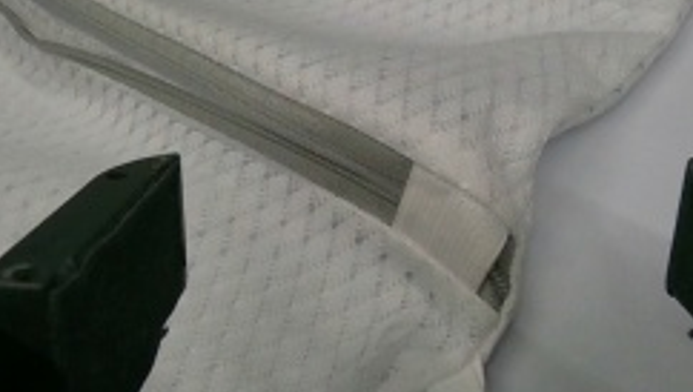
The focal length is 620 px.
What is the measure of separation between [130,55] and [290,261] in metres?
0.076

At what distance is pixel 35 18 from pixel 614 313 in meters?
0.176

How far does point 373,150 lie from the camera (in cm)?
13.4

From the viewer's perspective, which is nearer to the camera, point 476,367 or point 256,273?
point 476,367

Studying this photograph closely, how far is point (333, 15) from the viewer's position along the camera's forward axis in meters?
0.187

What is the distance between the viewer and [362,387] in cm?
12.1

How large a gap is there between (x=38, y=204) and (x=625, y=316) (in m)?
0.137

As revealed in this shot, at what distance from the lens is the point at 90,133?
0.556 ft

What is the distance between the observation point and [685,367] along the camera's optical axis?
0.121 m

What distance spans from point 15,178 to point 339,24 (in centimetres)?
9.8

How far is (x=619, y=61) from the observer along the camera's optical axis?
0.163 metres

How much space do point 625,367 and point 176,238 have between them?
3.50 inches

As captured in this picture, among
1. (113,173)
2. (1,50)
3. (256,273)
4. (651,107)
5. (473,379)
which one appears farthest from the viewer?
(1,50)

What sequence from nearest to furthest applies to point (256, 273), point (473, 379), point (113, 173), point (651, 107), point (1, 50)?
point (113, 173) < point (473, 379) < point (256, 273) < point (651, 107) < point (1, 50)

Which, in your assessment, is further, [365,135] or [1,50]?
[1,50]

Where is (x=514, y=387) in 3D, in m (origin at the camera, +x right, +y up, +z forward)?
(0.032, -0.037, 0.123)

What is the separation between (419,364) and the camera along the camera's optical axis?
0.121m

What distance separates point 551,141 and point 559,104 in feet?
0.047

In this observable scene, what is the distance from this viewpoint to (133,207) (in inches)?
3.05

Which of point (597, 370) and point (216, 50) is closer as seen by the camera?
point (597, 370)

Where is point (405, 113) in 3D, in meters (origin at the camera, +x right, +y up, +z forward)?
(0.013, 0.018, 0.131)

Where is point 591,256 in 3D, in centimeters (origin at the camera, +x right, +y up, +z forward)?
(5.4, -1.3, 13.7)

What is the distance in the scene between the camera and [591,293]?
0.132m
